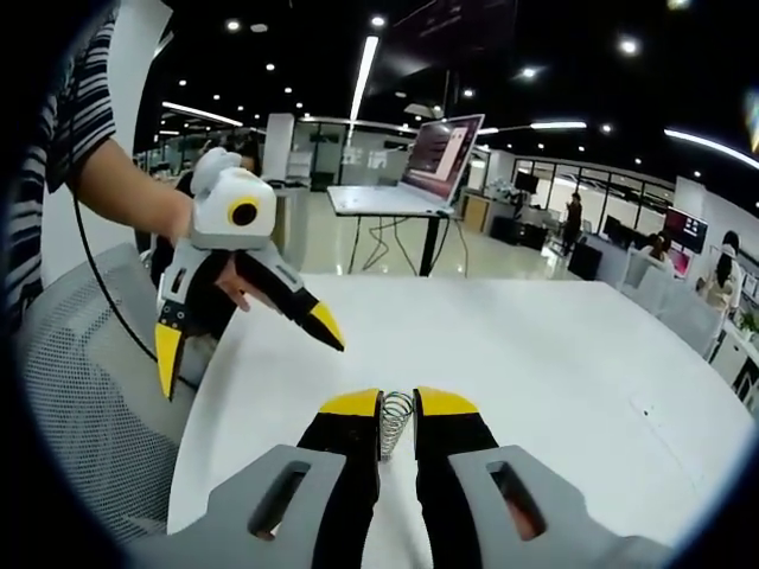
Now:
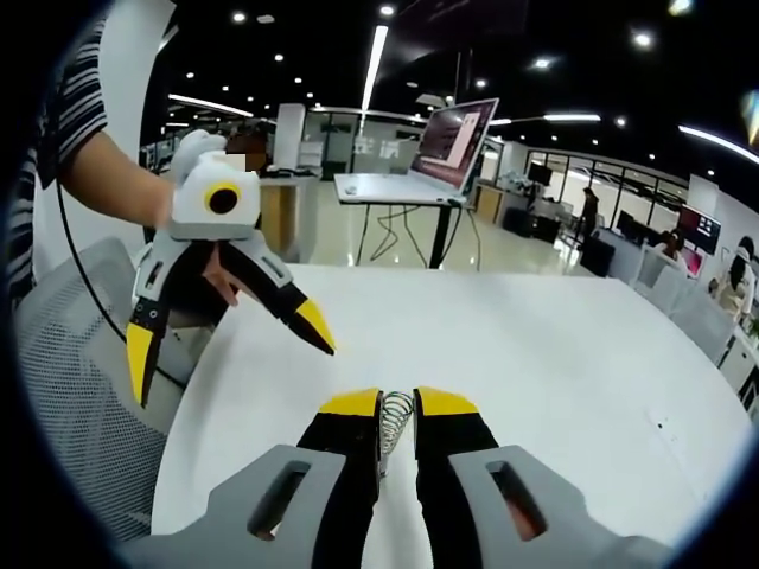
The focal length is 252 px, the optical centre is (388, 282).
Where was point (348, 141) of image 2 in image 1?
[336, 151]
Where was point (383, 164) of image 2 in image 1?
[371, 174]
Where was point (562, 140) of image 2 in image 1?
[549, 148]
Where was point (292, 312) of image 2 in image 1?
[305, 314]
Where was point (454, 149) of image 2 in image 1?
[442, 163]
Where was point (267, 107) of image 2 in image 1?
[257, 116]
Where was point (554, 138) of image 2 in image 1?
[541, 146]
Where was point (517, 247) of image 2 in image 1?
[505, 254]
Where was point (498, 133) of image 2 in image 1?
[485, 142]
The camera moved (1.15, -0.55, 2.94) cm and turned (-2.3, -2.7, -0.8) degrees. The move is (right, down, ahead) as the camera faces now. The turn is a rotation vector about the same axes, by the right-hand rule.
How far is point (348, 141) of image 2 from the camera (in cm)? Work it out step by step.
Same point in image 1: (336, 151)
Lens distortion: too large to triangulate
Depth by eye ≈ 478.7 cm
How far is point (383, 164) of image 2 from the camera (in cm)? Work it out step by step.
Same point in image 1: (371, 174)
Lens distortion: too large to triangulate
Depth by eye ≈ 499.1 cm
